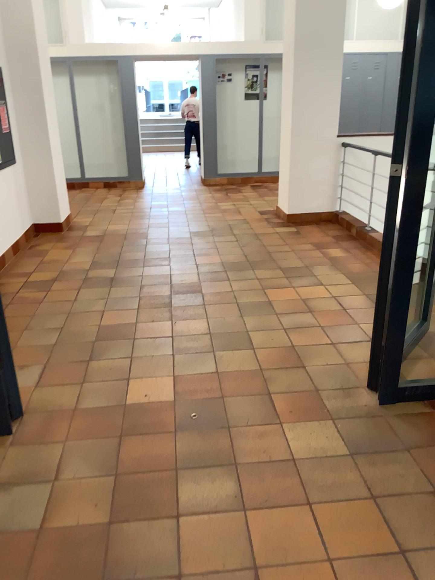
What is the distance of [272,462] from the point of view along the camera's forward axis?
2066 mm

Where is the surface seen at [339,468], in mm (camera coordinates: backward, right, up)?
(-2016, 515, -775)

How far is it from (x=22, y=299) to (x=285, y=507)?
281 centimetres

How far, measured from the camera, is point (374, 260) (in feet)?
15.0

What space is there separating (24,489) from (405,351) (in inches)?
71.4

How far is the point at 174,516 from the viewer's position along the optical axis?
180 centimetres

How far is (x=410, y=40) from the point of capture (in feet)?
6.47

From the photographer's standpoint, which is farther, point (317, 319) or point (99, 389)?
point (317, 319)

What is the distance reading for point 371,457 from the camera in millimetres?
2074

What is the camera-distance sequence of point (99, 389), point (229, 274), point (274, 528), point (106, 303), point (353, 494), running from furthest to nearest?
point (229, 274) → point (106, 303) → point (99, 389) → point (353, 494) → point (274, 528)

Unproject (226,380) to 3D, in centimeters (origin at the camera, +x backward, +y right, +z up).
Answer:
(-267, 6, -54)

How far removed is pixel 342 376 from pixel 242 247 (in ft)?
8.22

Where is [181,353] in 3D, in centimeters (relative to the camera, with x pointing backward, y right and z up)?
(-296, -22, -43)

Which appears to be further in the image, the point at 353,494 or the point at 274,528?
the point at 353,494

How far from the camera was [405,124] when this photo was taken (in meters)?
2.06

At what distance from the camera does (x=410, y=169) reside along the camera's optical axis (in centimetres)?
207

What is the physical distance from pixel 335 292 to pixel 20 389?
2.42 m

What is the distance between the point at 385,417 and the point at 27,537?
1.63 metres

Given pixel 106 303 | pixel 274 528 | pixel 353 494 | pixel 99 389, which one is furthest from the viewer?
pixel 106 303

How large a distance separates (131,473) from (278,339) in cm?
141

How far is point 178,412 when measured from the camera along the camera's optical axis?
2.41 m

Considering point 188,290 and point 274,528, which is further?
point 188,290

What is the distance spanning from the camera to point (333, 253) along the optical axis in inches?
186
